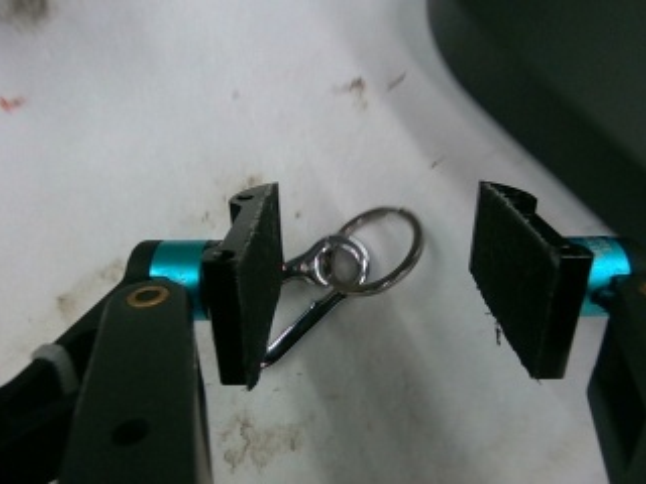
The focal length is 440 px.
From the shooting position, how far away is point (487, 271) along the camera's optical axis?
10.8 cm

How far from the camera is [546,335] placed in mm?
77

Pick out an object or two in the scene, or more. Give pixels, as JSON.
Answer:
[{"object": "key ring", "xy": [360, 265]}]

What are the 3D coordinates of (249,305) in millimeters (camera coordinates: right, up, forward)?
(-14, -12, 84)

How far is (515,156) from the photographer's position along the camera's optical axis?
132 mm

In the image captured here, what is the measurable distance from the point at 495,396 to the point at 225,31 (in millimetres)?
161

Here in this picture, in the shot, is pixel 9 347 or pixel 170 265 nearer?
pixel 170 265

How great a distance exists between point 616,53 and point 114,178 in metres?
0.17

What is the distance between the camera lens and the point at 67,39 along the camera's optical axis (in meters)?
0.19

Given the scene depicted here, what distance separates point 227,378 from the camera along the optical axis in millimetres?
83

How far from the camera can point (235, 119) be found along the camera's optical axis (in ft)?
0.51

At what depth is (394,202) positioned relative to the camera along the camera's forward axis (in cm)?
13.4

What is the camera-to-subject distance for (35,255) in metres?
0.15

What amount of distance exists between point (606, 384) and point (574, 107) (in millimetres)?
70

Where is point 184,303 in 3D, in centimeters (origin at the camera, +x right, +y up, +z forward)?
(-2.2, -1.0, 7.3)

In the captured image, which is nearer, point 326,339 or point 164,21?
point 326,339

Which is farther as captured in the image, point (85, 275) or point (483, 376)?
point (85, 275)

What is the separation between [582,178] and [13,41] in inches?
9.03
